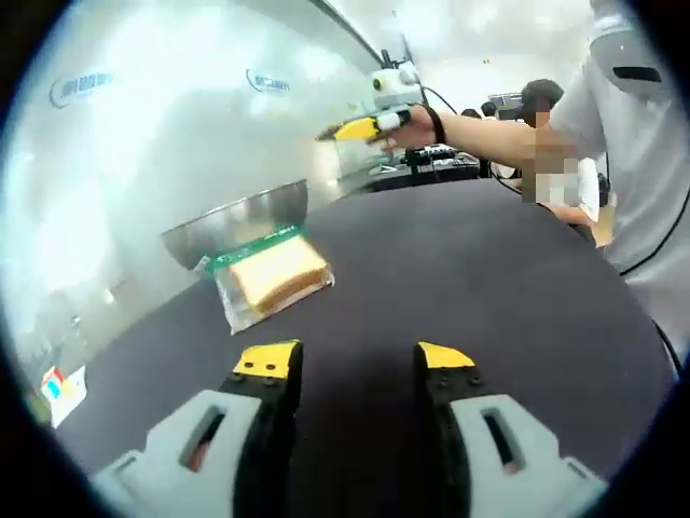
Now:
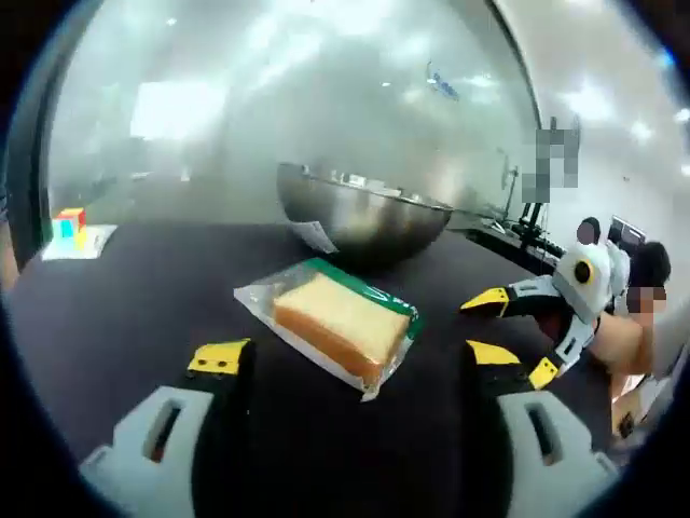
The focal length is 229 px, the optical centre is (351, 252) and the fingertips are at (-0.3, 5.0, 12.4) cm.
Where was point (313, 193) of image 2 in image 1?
[191, 238]
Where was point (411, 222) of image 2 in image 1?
[273, 207]
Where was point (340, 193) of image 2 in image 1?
[210, 222]
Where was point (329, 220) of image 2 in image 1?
[213, 250]
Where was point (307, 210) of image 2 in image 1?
[196, 252]
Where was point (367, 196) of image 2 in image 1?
[229, 210]
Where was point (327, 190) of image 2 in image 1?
[199, 226]
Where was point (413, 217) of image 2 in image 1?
[273, 202]
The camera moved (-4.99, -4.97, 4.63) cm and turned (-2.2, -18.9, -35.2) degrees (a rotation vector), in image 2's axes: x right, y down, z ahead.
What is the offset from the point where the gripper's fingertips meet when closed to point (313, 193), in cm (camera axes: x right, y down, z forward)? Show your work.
In image 1: (191, 238)
Lens distortion: too large to triangulate
Estimated depth: about 24.4 cm
Right of the camera: about -4.3 cm
Down from the camera: about -6.5 cm
From the fingertips = (right, down, depth) - fingertips = (-4.3, -6.5, 24.4) - (-0.3, 5.0, 12.4) = (-4.0, -11.5, 12.0) cm
Between the fingers? no
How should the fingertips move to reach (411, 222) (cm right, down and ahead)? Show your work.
In image 1: (273, 207)
Lens distortion: too large to triangulate
Estimated depth: about 24.0 cm
Right of the camera = (x - centre x) * depth / focal length = (411 - 351) * 24.0 / 229 = 6.3 cm
Down from the camera = (y - centre y) * depth / focal length = (222 - 252) * 24.0 / 229 = -3.1 cm
From the fingertips = (right, down, depth) - fingertips = (6.3, -3.1, 24.0) - (-0.3, 5.0, 12.4) = (6.6, -8.1, 11.6) cm
Between the fingers? no
